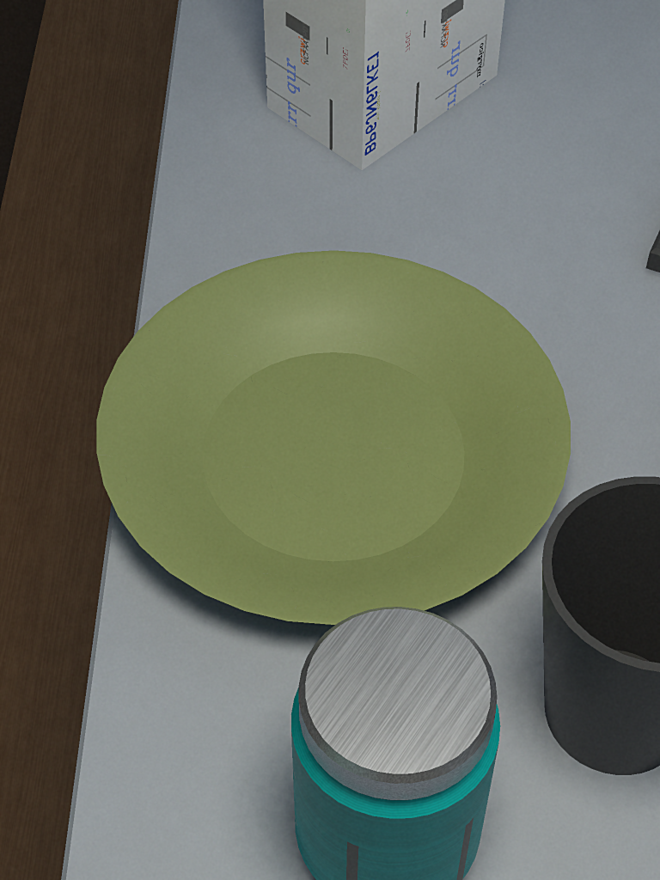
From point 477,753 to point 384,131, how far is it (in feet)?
1.21

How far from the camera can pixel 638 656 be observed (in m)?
0.57

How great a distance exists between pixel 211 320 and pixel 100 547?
0.95 meters

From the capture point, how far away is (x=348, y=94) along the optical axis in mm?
708

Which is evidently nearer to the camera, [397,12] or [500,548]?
[500,548]

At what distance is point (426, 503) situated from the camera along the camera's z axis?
61.3 cm

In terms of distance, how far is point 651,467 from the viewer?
2.064 feet

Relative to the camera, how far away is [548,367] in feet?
2.07

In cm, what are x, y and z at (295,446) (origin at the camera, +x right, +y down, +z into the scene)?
(-1.4, 0.3, 63.1)

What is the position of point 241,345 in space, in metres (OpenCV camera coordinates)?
(-0.037, -0.040, 0.657)

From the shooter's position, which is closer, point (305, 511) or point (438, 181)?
point (305, 511)

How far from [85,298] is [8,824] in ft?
2.11

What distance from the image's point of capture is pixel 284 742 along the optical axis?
554mm

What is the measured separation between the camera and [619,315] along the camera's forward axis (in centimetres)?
68.0

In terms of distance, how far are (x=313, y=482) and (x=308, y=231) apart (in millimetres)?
146

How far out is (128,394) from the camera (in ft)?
2.05

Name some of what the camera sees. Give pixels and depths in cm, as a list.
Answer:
- plate [333,436]: 63.4 cm

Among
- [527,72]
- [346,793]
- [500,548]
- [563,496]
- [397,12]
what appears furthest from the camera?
[527,72]
